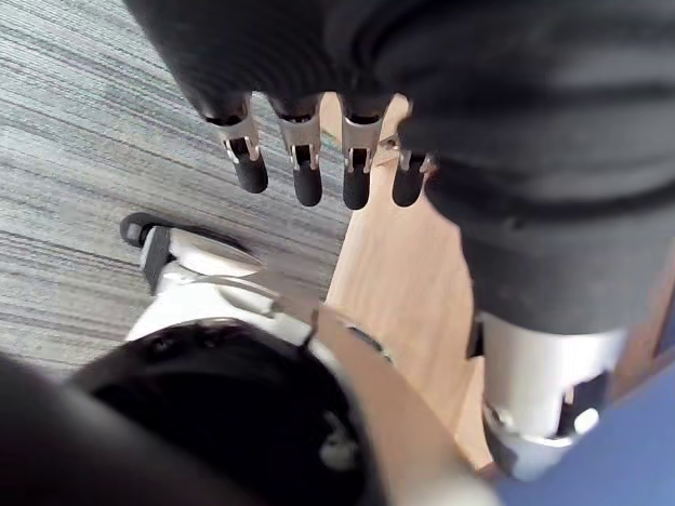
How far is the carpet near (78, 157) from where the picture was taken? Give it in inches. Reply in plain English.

It's 19.9 inches away.

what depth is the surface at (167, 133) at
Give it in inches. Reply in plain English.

Close to 21.3 inches.

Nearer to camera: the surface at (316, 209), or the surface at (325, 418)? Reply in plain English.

The surface at (325, 418) is closer.

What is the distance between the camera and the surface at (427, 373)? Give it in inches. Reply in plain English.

I'd estimate 26.6 inches.

